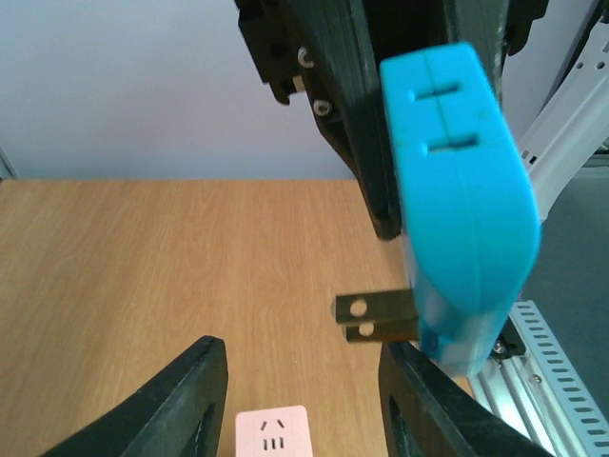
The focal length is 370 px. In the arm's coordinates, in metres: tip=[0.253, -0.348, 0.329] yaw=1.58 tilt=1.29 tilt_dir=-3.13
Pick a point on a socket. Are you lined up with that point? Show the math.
Socket: pixel (276, 432)
Going straight down, the gripper lands: below the picture
Error right in the picture ~ -0.017 m
Error up in the picture ~ 0.059 m
Picture right, in the arm's axes = (cos(yaw), sin(yaw)) = (cos(1.58), sin(1.58)) = (-0.009, 1.000)
Picture up, in the arm's axes = (-sin(yaw), cos(yaw)) = (-1.000, -0.009)
Move = error right * picture right + error up * picture up = -0.017 * (-0.009, 1.000) + 0.059 * (-1.000, -0.009) = (-0.059, -0.018) m
New position = tip + move = (0.253, -0.348) + (-0.059, -0.018) = (0.194, -0.366) m
Distance to move = sqrt((-0.059)**2 + (-0.018)**2) = 0.062 m
Lined up (within 0.02 m)? 0.062 >= 0.02, so no
